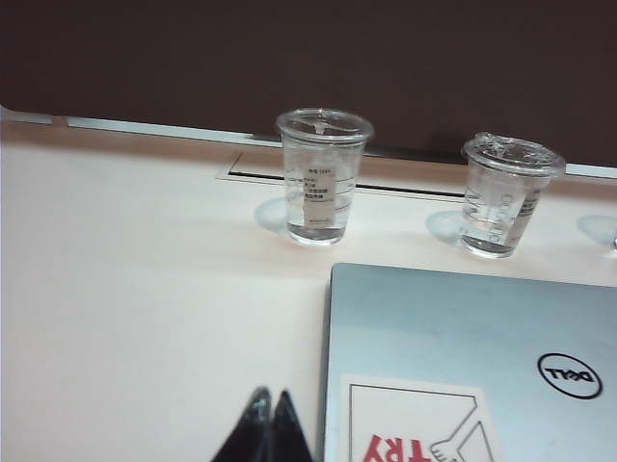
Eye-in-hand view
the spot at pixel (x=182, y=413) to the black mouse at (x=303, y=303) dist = not found
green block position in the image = not visible
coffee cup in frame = yes
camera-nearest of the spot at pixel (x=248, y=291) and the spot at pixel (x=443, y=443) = the spot at pixel (x=443, y=443)
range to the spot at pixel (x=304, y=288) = 0.391 meters
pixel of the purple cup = no purple cup in view
